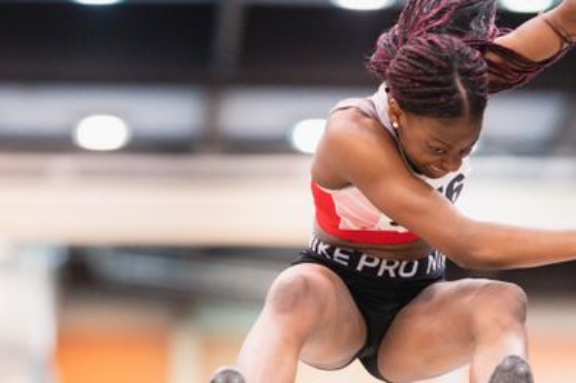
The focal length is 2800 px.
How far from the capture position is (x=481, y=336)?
544cm

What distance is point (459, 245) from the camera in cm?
519

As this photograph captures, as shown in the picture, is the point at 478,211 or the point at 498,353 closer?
the point at 498,353

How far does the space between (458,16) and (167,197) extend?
923 centimetres

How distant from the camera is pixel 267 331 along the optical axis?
5.47 metres

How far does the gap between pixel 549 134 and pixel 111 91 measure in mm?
2443

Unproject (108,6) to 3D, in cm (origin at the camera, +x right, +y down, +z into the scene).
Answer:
(-81, -84, 1270)

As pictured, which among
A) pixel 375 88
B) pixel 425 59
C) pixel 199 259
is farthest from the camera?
pixel 199 259

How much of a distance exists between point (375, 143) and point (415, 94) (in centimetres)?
18

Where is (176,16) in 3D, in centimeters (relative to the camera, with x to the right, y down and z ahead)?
(-51, -81, 1289)

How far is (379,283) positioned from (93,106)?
7974 mm

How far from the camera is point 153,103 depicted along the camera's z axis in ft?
45.3

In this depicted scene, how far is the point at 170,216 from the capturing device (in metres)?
14.6

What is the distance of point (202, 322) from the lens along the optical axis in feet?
58.6

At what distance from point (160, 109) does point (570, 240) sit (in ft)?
29.1

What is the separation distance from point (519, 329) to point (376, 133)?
489 millimetres

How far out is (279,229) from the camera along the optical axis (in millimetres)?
14734

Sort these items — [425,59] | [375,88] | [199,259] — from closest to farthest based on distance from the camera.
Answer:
1. [425,59]
2. [375,88]
3. [199,259]

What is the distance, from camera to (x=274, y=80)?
12898mm

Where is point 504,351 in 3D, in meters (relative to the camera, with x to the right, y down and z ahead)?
(0.41, 0.30, 5.31)

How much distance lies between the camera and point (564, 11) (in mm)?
5700

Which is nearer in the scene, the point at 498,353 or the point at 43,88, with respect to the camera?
the point at 498,353

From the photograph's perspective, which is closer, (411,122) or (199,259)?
(411,122)
